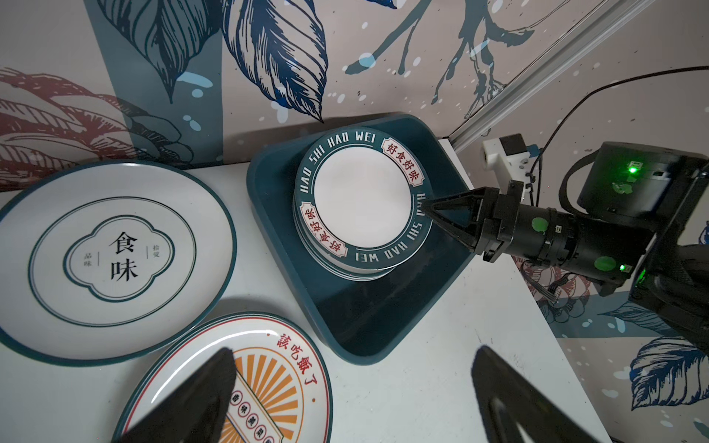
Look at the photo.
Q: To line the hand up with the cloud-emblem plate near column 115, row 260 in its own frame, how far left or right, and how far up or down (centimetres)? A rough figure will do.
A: left 22, then down 5
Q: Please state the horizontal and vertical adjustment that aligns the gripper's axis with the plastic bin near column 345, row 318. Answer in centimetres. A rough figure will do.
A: left 1, then down 17
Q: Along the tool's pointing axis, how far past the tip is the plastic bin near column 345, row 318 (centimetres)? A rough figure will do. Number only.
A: 17
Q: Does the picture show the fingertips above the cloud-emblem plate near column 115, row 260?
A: no
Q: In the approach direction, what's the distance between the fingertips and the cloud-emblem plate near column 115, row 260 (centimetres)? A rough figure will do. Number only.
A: 13
